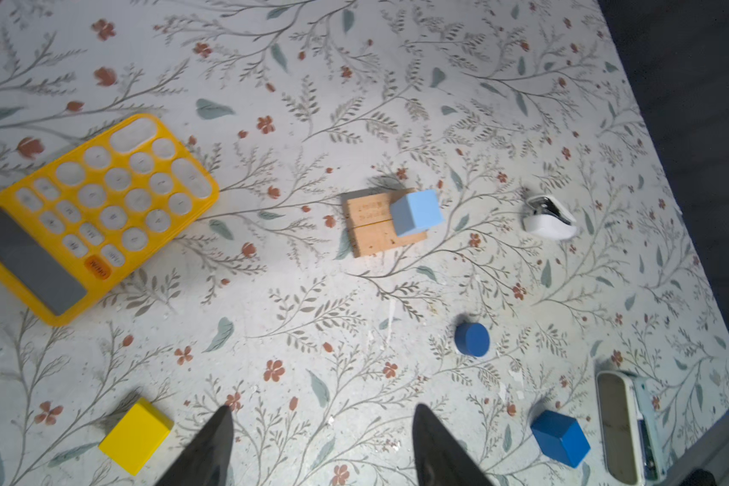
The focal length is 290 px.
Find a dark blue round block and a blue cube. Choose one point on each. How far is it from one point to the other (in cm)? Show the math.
Dark blue round block: at (471, 338), depth: about 27.6 cm
Blue cube: at (557, 430), depth: about 27.9 cm
Difference across the image: about 12.0 cm
Depth difference = 27.9 - 27.6 = 0.3 cm
Distance = sqrt(difference across the image^2 + depth difference^2) = sqrt(12.0^2 + 0.3^2) = 12.0 cm
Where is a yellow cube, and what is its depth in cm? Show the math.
Location: (140, 432)
Opposite edges: (119, 421), (154, 451)
Size in the image = sqrt((154 - 119)^2 + (451 - 421)^2) = 46 px
True size: about 2.9 cm
Distance = focal length * true size / size in the image = 290 * 2.9 / 46 = 18.3 cm
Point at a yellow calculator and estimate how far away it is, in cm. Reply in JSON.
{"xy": [63, 232], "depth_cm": 19.0}
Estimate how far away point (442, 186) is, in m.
0.315
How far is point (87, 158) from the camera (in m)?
0.204
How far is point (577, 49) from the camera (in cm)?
43.6
